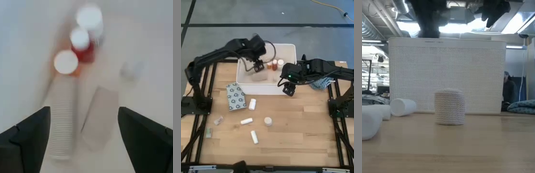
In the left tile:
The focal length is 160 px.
### Teleop here, how wide is the beige roll at (100, 117) so I can set the jaws? Roughly is fine.
0.06 m

### what length is the beige roll at (100, 117)
Roughly is fine.
0.13 m

### depth of the beige roll at (100, 117)
Roughly is fine.
0.32 m

